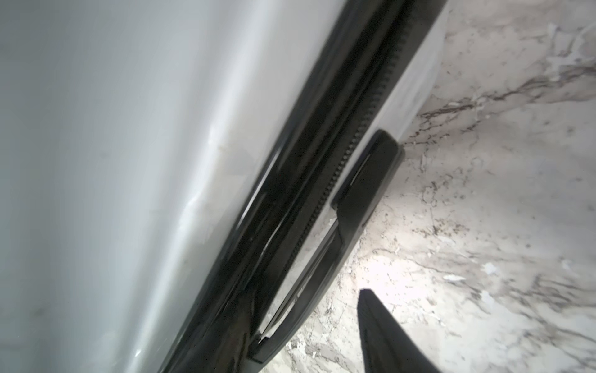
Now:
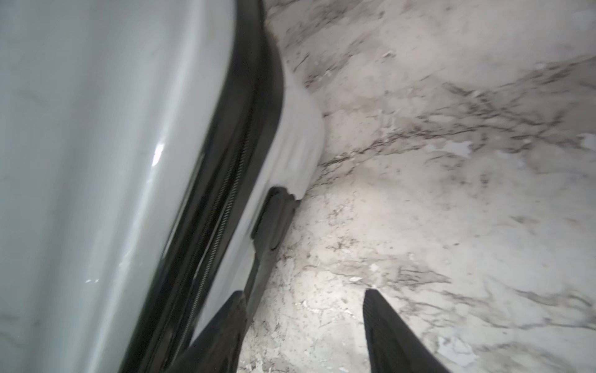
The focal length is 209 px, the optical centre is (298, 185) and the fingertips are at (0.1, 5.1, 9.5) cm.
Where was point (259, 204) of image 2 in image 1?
[361, 152]
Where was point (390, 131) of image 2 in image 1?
[568, 62]
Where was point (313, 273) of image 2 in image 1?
[387, 260]
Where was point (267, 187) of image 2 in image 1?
[376, 129]
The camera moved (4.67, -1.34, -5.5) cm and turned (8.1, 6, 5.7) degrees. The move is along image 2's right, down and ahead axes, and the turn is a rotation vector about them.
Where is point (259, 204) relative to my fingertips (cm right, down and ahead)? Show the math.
Same point in image 1: (361, 152)
Lens distortion: small
With the camera's turn undone = (361, 152) rotated by (-8.1, -6, -5.7) degrees = (335, 177)
Shift in x = 335 − 259 = 76 px
Pixels from centre = 335 − 298 = 37 px
Depth = (focal length × move right − pixels from centre × move ahead) ÷ shift = (209 × 4.67 − 37 × (-5.5)) ÷ 76 = (976.03 − (-203.5)) ÷ 76 = 1179.53 ÷ 76 = 15.5 cm
Right of the camera = (x − centre x) × depth ÷ focal length = (259 − 298) × 15.5 ÷ 209 = -2.9 cm
Down from the camera = (y − centre y) × depth ÷ focal length = (204 − 185) × 15.5 ÷ 209 = 1.4 cm
From the fingertips = (right, down, depth) − fingertips = (-2.9, 1.4, 15.5) − (0.1, 5.1, 9.5) = (-3.0, -3.7, 6.0) cm
Is that point where the fingertips would close? no
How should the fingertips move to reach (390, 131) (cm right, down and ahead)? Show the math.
Same point in image 1: (568, 62)
Lens distortion: small
With the camera's turn undone = (568, 62) rotated by (-8.1, -6, -5.7) degrees = (492, 89)
Shift in x = 492 − 390 = 102 px
Pixels from centre = 492 − 298 = 194 px
Depth = (focal length × move right − pixels from centre × move ahead) ÷ shift = (209 × 4.67 − 194 × (-5.5)) ÷ 102 = (976.03 − (-1067)) ÷ 102 = 2043.03 ÷ 102 = 20.0 cm
Right of the camera ≈ 8.8 cm
Down from the camera ≈ -4.8 cm
From the fingertips = (right, down, depth) − fingertips = (8.8, -4.8, 20.0) − (0.1, 5.1, 9.5) = (8.7, -9.9, 10.5) cm
Is that point where the fingertips would close? no
